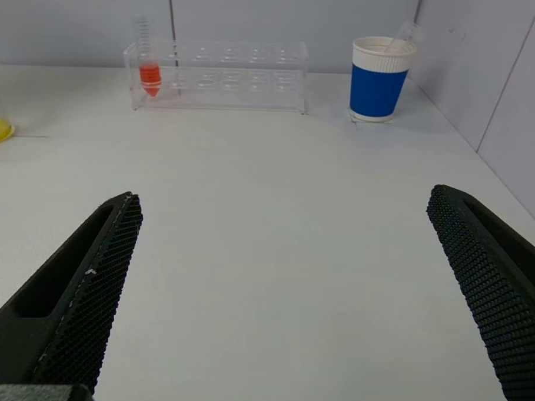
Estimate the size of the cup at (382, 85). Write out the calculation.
True size: about 10.9 cm
Edge pixels: (380, 121), (385, 37)
Size in the image = sqrt((385 - 380)^2 + (121 - 37)^2) = 84 px
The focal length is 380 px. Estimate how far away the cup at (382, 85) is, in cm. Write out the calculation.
Distance from the camera = focal length * true size / size in the image = 380 * 10.9 / 84 = 49.3 cm
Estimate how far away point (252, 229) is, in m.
0.333
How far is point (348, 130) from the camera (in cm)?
48.7
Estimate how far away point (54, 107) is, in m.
0.526
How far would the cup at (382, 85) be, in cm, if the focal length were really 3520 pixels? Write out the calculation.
Distance from the camera = focal length * true size / size in the image = 3520 * 10.9 / 84 = 456.8 cm
